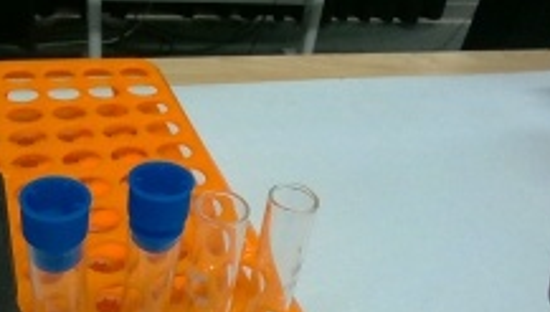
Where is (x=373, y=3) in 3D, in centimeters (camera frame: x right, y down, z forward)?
(44.4, -69.1, 257.8)

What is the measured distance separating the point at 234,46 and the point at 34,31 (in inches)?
31.10

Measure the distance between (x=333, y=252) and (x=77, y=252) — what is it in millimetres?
194

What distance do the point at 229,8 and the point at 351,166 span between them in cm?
204.2

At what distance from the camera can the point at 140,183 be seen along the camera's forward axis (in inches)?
5.31

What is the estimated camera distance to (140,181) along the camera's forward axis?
13.5cm

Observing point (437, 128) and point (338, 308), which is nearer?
point (338, 308)

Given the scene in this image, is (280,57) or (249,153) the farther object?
(280,57)

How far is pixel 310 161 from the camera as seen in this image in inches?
14.88

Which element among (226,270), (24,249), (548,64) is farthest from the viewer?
(548,64)

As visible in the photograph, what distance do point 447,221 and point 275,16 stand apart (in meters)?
2.157

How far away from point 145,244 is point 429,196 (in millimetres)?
265

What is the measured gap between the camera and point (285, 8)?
7.824 feet

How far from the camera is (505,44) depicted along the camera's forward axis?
1.542 m

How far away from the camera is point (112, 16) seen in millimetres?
2128

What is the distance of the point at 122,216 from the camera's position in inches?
8.91

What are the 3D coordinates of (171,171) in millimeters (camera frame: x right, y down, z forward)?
(-26, 4, 138)

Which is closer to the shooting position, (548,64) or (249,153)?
(249,153)

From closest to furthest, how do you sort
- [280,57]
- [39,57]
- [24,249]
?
[24,249] < [280,57] < [39,57]

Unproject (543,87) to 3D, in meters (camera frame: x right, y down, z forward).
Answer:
(0.266, -0.068, 0.573)

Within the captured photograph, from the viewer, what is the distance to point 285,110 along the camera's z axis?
0.436 metres

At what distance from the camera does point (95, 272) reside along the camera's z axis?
0.651 feet

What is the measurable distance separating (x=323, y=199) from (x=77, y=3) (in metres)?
1.960
